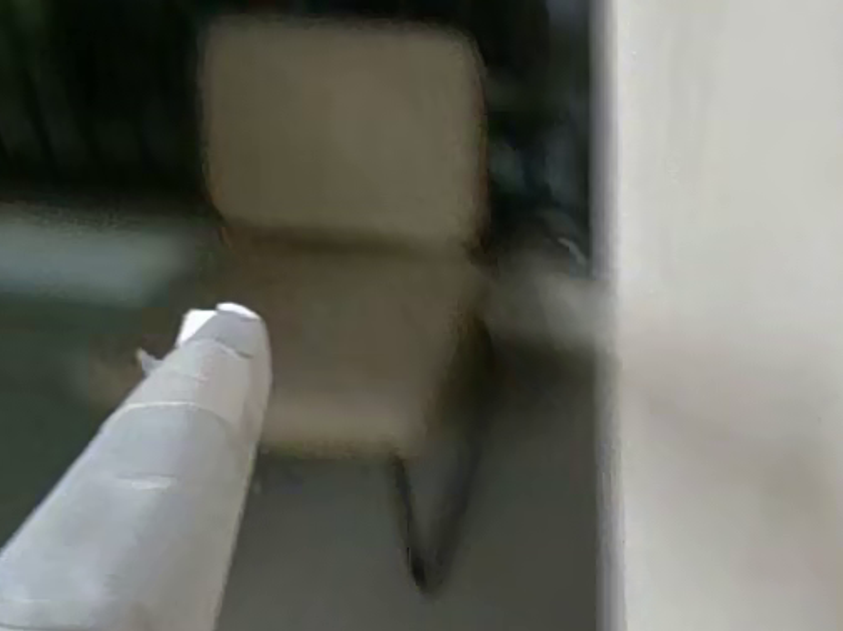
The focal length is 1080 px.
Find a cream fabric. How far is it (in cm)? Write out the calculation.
Location: (341, 97)
Endpoints: (204, 126), (483, 139)
Apparent span = √((483 − 204)² + (139 − 126)²) = 279 px
True span ≈ 55.1 cm
Depth = focal length × true span ÷ apparent span = 1080 × 55.1 ÷ 279 = 213.3 cm
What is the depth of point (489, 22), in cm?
214.3
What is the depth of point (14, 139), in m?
2.536
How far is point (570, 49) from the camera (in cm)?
214.5
